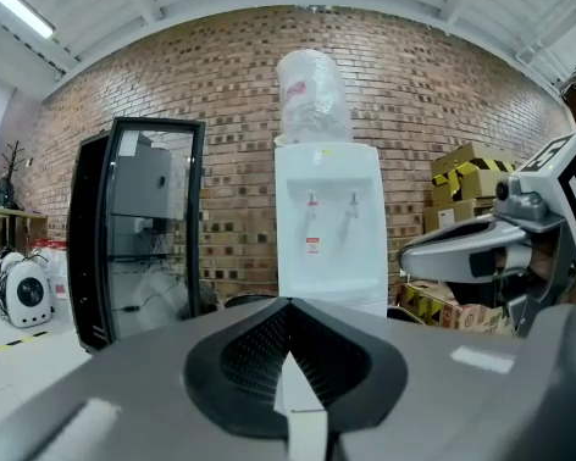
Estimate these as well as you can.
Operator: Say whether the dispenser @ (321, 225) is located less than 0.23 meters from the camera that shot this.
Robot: no
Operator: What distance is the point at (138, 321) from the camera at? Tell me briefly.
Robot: The distance from the camera to the point at (138, 321) is 54.1 centimeters.
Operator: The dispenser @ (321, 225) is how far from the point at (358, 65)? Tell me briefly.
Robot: A straight line from the point at (358, 65) to the dispenser @ (321, 225) would be 118.6 centimeters long.
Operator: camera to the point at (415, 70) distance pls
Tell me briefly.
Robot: The point at (415, 70) appears at a camera distance of 86.9 centimeters.
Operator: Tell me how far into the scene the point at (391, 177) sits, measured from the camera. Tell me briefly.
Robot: The point at (391, 177) sits 88.0 centimeters from the camera.
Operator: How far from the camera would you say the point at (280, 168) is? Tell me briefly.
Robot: In camera coordinates, the point at (280, 168) has a depth of 47.0 centimeters.
